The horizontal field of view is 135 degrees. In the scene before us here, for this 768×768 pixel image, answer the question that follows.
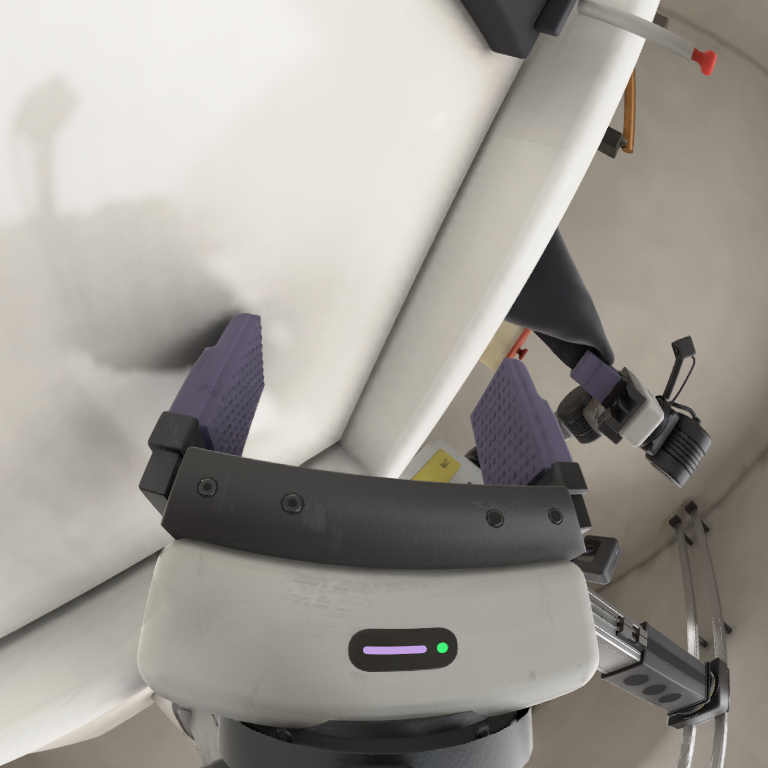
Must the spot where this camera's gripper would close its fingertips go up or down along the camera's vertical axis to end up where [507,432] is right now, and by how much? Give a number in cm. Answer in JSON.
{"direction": "down", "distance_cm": 2.3}

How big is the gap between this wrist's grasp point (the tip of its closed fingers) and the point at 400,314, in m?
0.112

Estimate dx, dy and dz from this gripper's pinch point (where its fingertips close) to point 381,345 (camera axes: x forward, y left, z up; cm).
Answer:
(11.5, 0.0, 2.4)

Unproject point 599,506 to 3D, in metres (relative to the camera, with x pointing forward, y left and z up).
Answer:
(1.687, -1.388, -0.789)

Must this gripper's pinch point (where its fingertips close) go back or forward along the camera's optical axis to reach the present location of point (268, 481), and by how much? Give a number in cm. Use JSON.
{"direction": "back", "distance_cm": 7.0}

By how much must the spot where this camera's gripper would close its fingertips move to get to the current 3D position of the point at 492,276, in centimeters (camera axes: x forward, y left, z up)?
(5.6, -6.9, 6.1)

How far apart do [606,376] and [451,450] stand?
55.3 cm

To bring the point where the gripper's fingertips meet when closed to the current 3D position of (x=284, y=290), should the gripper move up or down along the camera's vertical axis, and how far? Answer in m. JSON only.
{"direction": "up", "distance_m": 0.034}

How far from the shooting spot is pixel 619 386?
12.01 inches

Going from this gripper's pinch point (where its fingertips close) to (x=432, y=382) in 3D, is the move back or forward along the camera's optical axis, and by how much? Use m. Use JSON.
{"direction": "forward", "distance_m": 0.102}

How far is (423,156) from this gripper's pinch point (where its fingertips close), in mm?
110

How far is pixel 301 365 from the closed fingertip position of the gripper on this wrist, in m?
0.062

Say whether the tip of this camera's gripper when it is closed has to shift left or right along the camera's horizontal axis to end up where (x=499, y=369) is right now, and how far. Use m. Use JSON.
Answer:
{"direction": "right", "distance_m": 0.049}

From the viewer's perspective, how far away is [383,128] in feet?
0.343

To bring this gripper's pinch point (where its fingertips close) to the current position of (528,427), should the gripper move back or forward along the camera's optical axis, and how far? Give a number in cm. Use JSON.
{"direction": "back", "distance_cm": 3.0}

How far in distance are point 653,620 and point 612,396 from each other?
2.013m

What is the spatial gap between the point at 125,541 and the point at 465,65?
0.998 feet

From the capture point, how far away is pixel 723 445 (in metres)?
1.132

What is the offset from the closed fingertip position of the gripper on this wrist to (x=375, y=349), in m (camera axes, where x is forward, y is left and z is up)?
(0.111, 0.004, 0.021)

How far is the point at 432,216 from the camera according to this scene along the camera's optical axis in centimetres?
18.1
